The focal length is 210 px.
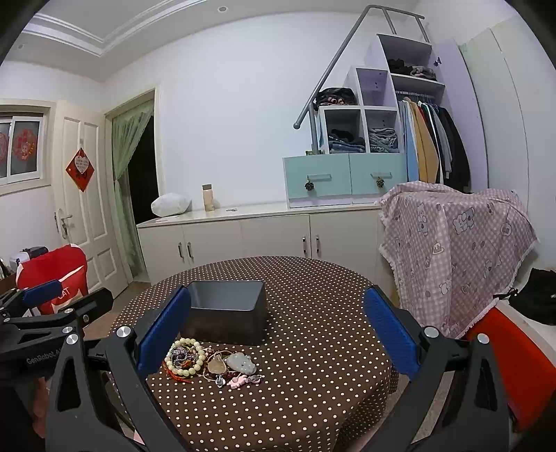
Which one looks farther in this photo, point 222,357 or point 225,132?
point 225,132

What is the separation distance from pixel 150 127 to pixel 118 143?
1.445 feet

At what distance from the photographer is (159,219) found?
1396 mm

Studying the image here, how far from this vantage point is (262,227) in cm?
114.8

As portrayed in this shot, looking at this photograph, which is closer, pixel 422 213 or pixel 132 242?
pixel 422 213

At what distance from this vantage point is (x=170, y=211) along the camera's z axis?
146.5 centimetres

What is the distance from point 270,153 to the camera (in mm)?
1495

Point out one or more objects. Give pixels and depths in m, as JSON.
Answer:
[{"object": "grey box", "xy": [226, 311], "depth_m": 0.275}]

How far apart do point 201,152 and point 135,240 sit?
1.567 metres

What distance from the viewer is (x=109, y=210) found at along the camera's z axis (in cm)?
179.3

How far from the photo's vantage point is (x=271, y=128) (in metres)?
1.451

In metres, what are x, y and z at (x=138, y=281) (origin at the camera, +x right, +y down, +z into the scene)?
(-1.607, 0.631, 2.053)

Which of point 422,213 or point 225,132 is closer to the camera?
point 422,213

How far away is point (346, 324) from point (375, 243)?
89.7cm

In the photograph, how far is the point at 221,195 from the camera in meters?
1.609

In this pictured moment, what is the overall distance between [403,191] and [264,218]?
76.8 centimetres

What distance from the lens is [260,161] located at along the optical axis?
1.516 meters

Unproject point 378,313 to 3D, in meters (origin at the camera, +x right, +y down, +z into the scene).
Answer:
(0.050, 0.043, 0.093)
